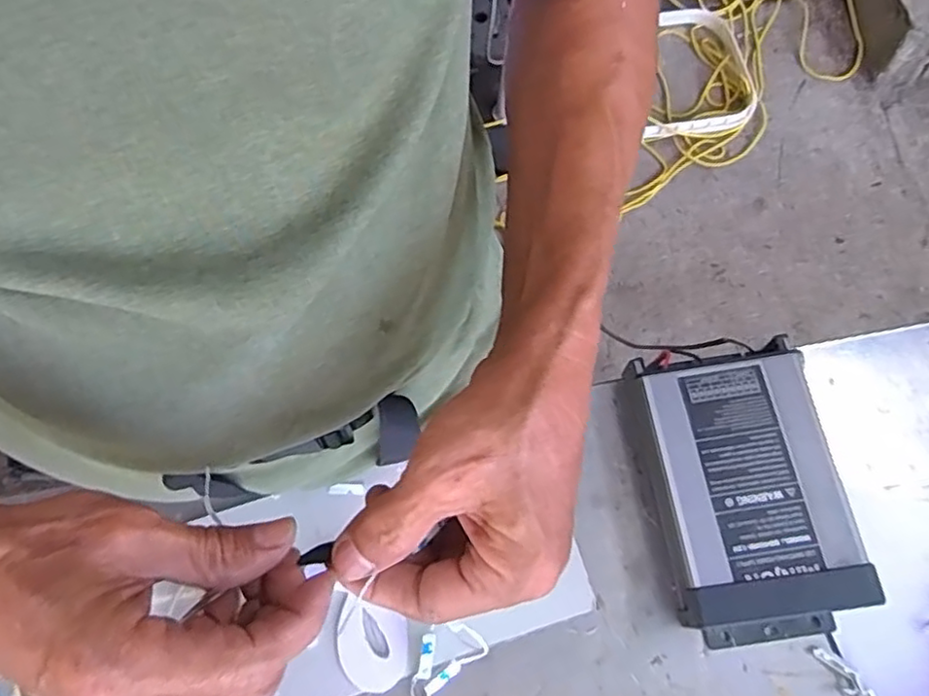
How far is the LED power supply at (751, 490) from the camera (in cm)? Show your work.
Edges: (712, 357), (790, 638)
Physical size ≈ 19.4 cm
Size in pixels = √((790 − 712)² + (638 − 357)²) = 292 px
Focal length ≈ 660 px
Distance from the camera = focal length × physical size ÷ size in pixels = 660 × 19.4 ÷ 292 = 43.8 cm
